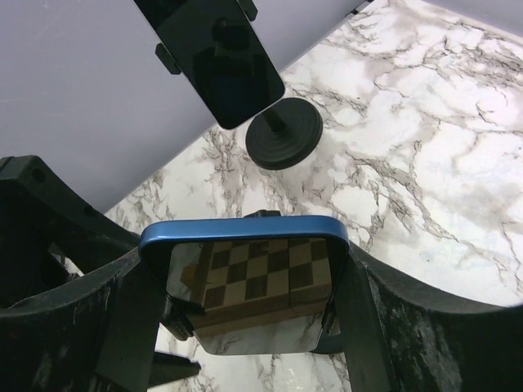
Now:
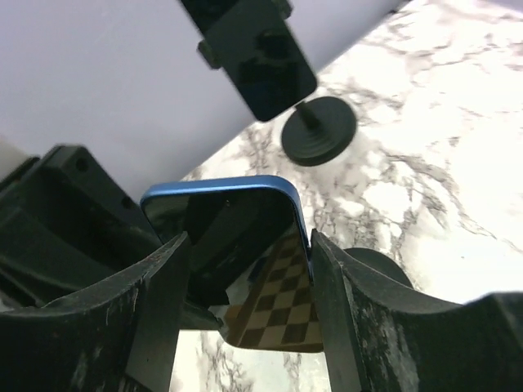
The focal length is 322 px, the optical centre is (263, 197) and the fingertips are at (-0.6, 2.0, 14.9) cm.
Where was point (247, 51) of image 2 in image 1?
[208, 55]
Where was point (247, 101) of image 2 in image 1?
[209, 106]
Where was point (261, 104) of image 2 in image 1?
[227, 111]
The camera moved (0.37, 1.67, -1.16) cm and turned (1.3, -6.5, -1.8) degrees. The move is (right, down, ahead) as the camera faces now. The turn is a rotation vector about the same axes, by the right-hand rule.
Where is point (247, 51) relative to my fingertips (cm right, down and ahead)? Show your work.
Same point in image 1: (208, 55)
Lens distortion: small
With the camera's turn undone = (208, 55) rotated by (-1.3, 6.5, 1.8) degrees = (250, 64)
Shift in y = 64 - 51 = 13 px
Pixels from centre = 64 - 197 = -133 px
Depth = (focal length · move down - pixels from centre · move ahead) / shift = (322 · 1.67 - (-133) · (-1.16)) / 13 = (537.74 - 154.28) / 13 = 383.46 / 13 = 29.5 cm
Right of the camera ≈ -1.5 cm
Down from the camera ≈ -13.6 cm
From the fingertips = (right, down, depth) - fingertips = (-1.5, -13.6, 29.5) - (-0.6, 2.0, 14.9) = (-0.9, -15.6, 14.6) cm
Between the fingers? no
